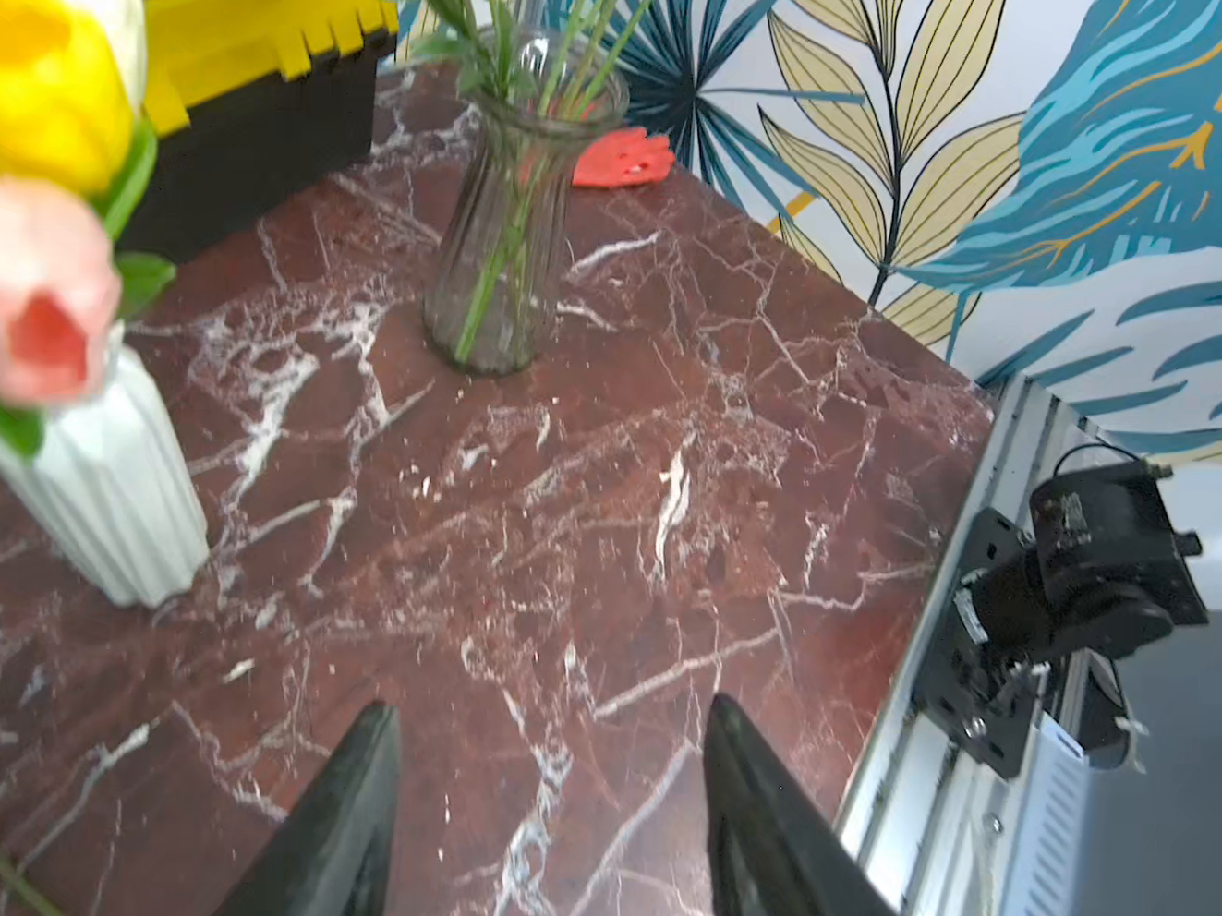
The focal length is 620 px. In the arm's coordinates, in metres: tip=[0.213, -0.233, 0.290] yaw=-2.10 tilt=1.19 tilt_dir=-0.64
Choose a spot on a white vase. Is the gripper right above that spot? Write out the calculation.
White vase: at (102, 485)
Going straight down, the gripper lands at: (395, 870)
Error right in the image ≈ -0.144 m
Error up in the image ≈ 0.107 m
Image right, in the arm's axes = (cos(yaw), sin(yaw)) = (cos(-2.10), sin(-2.10)) = (-0.505, -0.863)
Image up, in the arm's axes = (-sin(yaw), cos(yaw)) = (0.863, -0.505)
Move = error right × image right + error up × image up = -0.144 × (-0.505, -0.863) + 0.107 × (0.863, -0.505) = (0.165, 0.070) m
Target = tip + move = (0.213, -0.233) + (0.165, 0.070) = (0.378, -0.163) m
Distance to move = √(0.165² + 0.070²) = 0.179 m
Lined up (within 0.02 m)? 0.179 ≥ 0.02, so no
